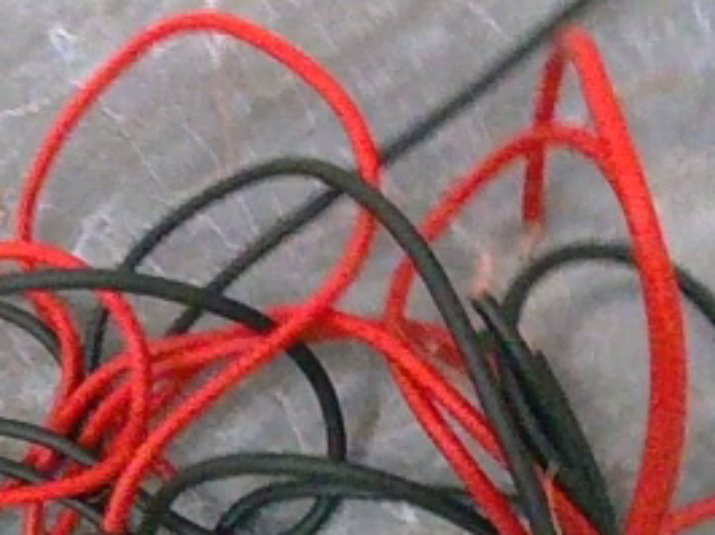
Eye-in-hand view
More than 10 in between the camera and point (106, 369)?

no

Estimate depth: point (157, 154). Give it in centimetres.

21 cm

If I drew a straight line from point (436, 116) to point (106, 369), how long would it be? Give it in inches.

3 in

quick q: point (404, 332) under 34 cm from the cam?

yes

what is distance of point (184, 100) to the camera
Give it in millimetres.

206 mm

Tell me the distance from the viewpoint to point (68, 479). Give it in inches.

7 in

